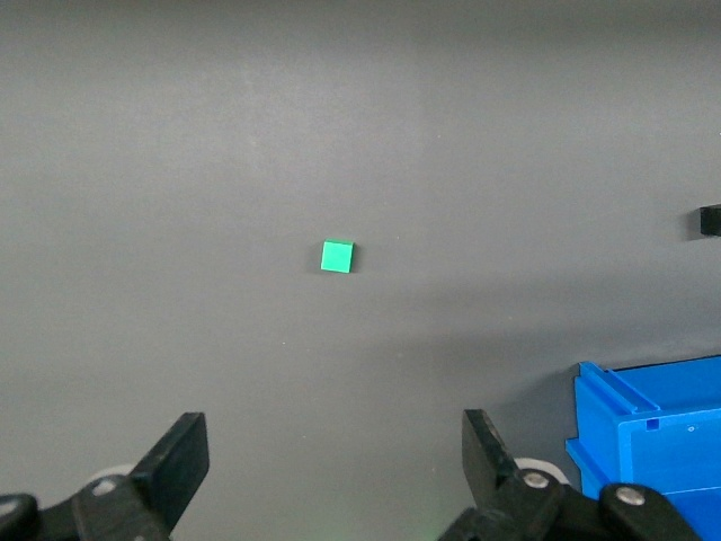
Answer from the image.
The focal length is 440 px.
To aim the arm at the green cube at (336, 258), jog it 25 millimetres to the left and 49 millimetres up.
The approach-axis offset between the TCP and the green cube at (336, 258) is 386 millimetres.
